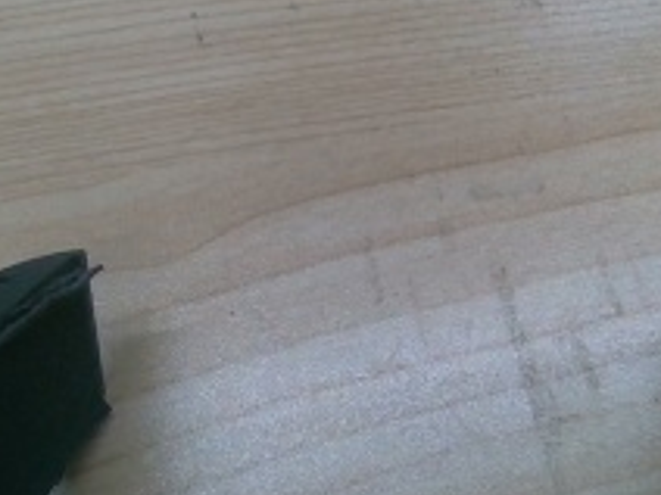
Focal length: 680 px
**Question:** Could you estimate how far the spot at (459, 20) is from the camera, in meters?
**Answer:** Looks like 0.129 m.

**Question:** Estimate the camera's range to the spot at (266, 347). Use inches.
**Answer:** Around 4.0 in.

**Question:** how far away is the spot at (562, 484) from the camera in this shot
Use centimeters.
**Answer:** 9.3 cm, roughly.

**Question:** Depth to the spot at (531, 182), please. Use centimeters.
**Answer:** Maybe 11.3 cm.

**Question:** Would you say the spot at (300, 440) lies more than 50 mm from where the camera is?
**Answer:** yes

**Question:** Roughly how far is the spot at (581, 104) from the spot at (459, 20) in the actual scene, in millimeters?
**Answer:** Somewhere around 29 mm.

